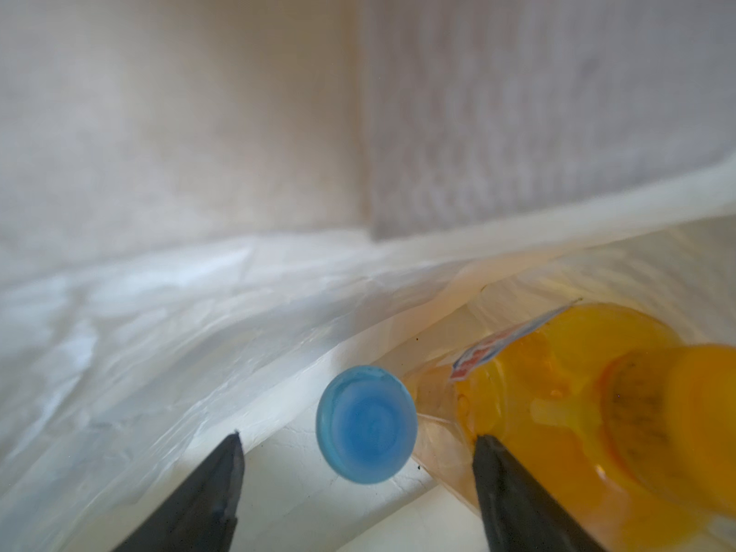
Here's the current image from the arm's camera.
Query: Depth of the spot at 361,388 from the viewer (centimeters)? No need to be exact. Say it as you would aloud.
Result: Twelve centimetres
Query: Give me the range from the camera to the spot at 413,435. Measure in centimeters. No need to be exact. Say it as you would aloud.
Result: Twelve centimetres
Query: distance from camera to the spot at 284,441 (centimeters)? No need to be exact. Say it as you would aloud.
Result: Twenty-six centimetres
